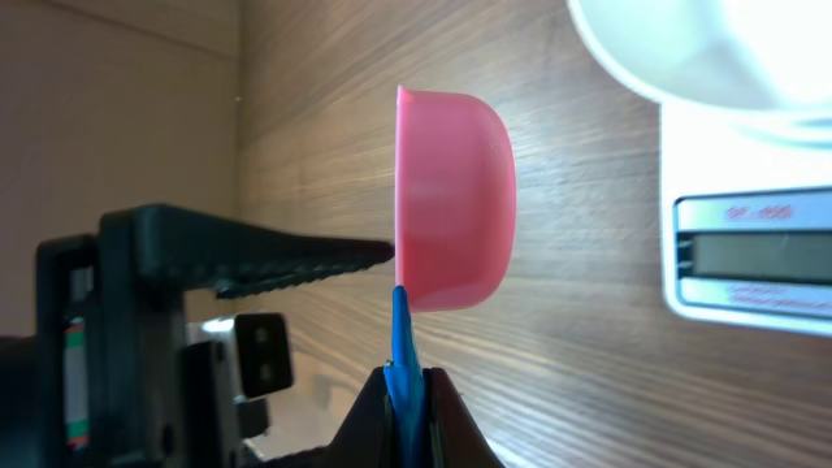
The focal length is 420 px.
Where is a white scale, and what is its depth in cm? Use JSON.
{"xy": [746, 183], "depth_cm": 18.9}
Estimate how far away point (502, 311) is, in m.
0.318
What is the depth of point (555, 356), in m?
0.285
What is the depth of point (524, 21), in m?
0.306
